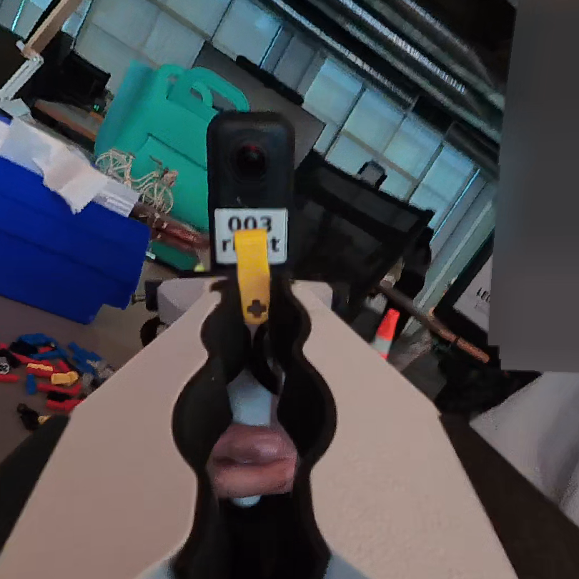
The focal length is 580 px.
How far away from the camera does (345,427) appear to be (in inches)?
3.63

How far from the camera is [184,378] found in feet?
0.33

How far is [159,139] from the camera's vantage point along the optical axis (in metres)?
1.33

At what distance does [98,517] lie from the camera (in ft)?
0.24

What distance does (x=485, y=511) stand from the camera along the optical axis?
0.253 feet

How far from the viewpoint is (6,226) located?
421mm
